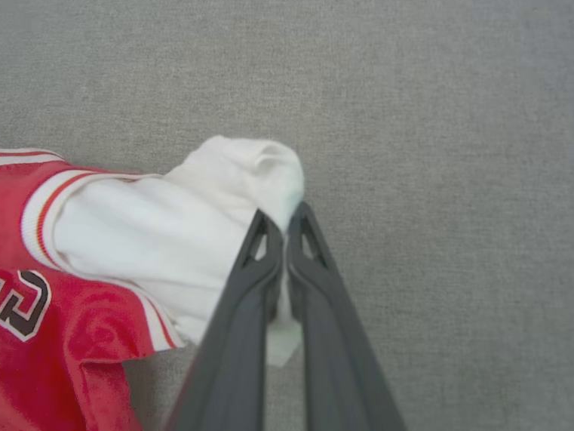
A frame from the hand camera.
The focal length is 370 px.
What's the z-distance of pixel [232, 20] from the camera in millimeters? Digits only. 265
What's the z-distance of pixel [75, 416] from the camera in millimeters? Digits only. 181
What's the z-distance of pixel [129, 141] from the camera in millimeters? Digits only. 238
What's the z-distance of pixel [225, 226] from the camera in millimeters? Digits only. 108
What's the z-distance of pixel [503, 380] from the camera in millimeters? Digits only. 194
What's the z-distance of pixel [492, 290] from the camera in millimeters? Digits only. 204
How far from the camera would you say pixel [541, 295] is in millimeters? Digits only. 202
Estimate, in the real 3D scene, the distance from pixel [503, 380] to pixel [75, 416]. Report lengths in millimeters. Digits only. 215
